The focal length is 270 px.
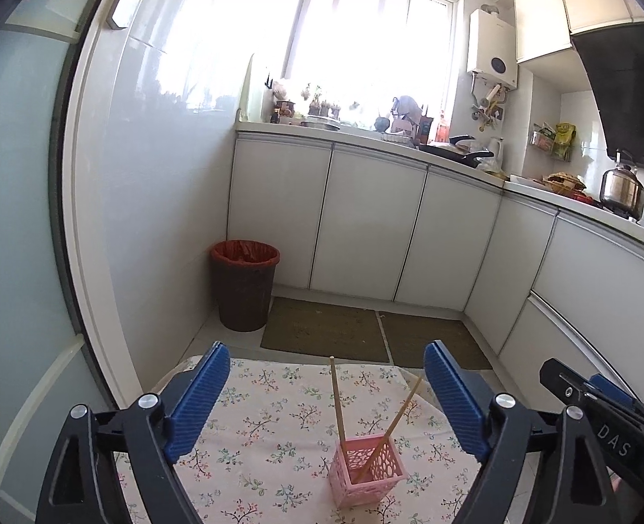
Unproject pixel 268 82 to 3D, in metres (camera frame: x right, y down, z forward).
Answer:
(-0.285, -0.944, 1.205)

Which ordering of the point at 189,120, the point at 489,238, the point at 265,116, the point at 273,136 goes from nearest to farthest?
1. the point at 189,120
2. the point at 273,136
3. the point at 489,238
4. the point at 265,116

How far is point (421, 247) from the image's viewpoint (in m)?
1.18

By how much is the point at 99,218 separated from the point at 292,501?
0.46 m

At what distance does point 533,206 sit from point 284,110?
1.40 metres

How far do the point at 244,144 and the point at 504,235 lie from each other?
118.9 centimetres

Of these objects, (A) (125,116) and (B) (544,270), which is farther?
(B) (544,270)

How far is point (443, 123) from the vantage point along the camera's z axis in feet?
4.87

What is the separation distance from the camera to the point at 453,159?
1145 millimetres

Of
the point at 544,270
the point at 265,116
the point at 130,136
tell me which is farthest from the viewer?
the point at 265,116

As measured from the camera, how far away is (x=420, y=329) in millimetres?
1237

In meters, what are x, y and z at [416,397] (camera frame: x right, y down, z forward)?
(0.191, 0.274, 0.487)

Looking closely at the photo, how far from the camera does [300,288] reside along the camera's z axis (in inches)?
50.23

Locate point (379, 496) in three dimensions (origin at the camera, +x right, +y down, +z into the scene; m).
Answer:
(0.077, 0.323, 0.270)

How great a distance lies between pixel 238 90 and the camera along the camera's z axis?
901 millimetres

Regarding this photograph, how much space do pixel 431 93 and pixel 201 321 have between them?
186.5 cm

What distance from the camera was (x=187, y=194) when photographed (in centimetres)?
73.4

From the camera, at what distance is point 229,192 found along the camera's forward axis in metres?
1.10

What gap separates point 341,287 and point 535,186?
1.14 m

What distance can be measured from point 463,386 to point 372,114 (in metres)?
1.76

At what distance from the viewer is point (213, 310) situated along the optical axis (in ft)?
3.66

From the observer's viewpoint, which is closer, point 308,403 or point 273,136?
point 308,403
